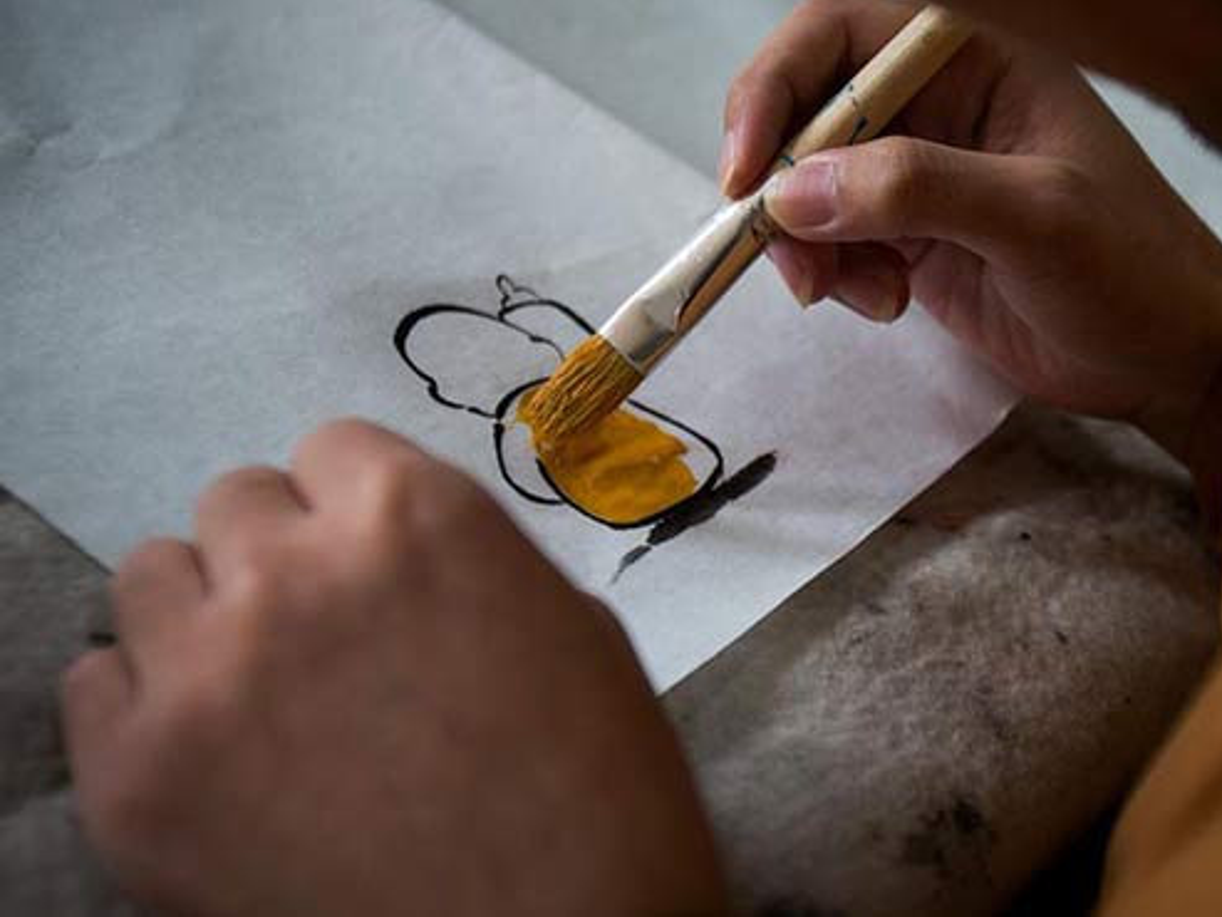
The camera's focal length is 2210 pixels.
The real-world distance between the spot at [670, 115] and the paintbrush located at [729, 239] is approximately 112mm.
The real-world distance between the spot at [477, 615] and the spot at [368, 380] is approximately 98mm.
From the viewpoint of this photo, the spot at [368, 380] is 463mm away.
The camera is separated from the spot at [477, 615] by 381mm.
